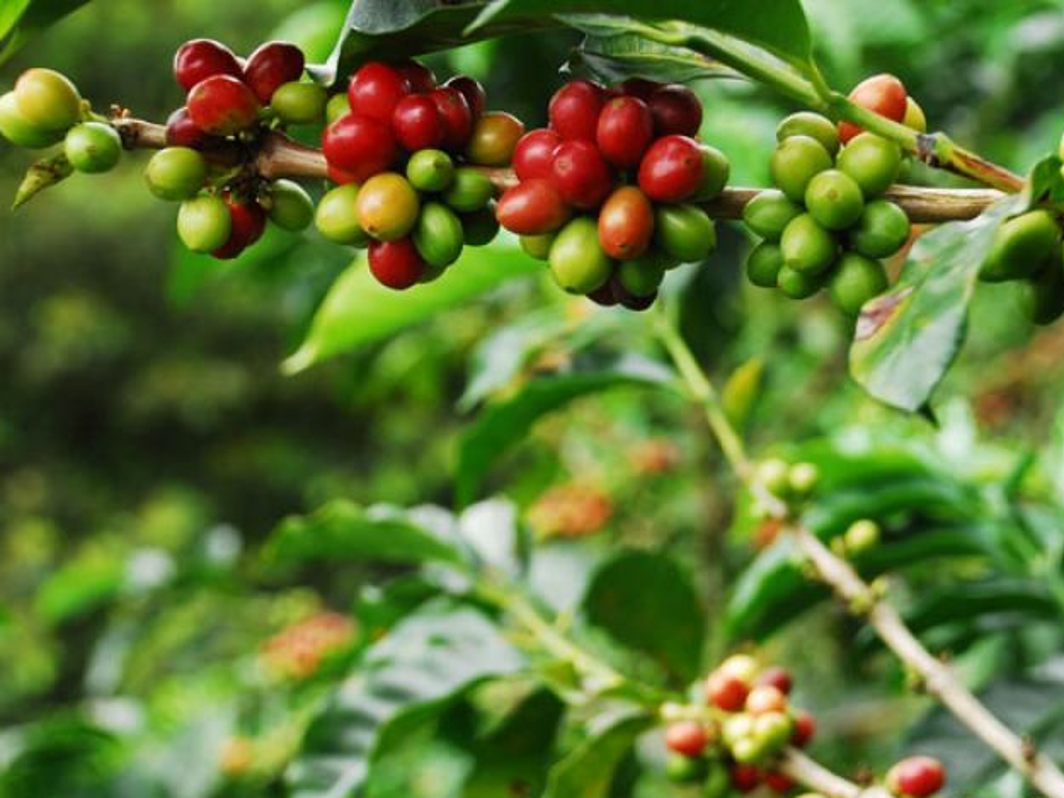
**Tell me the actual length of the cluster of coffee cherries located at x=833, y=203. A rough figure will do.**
about 0.04 m

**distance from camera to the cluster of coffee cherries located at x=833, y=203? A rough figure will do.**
about 0.32 m

